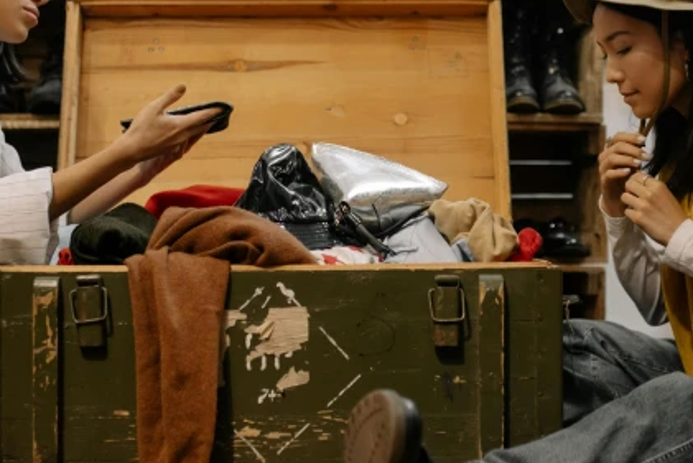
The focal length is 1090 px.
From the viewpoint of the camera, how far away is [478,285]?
5.37 ft

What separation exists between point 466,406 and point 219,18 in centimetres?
116

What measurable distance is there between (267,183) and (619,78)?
0.65 m

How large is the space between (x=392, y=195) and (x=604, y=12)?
0.51 metres

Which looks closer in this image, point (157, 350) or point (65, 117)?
point (157, 350)

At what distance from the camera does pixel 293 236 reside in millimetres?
1846

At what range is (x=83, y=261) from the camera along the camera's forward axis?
1765 millimetres

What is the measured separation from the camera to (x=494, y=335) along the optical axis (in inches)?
64.4

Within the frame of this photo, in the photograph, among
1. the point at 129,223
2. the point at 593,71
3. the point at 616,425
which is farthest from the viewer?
the point at 593,71

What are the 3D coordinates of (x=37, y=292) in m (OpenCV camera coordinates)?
(-0.45, 0.09, 1.61)

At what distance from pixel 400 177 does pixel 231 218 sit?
0.50 meters

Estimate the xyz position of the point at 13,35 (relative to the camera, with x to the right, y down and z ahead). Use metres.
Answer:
(-0.61, -0.36, 2.00)

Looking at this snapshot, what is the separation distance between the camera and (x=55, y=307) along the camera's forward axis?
161 centimetres

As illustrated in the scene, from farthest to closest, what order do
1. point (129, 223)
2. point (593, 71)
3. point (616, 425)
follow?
1. point (593, 71)
2. point (129, 223)
3. point (616, 425)

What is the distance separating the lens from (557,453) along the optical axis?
149 centimetres

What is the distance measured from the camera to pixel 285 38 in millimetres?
2395

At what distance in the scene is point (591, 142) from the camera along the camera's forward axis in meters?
2.84

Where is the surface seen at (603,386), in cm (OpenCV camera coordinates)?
(44, 26, 189)

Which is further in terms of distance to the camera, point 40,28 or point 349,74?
point 40,28

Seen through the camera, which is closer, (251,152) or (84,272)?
(84,272)

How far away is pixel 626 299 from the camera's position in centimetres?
323

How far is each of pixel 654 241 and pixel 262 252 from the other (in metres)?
0.65

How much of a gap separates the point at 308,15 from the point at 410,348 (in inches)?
40.5
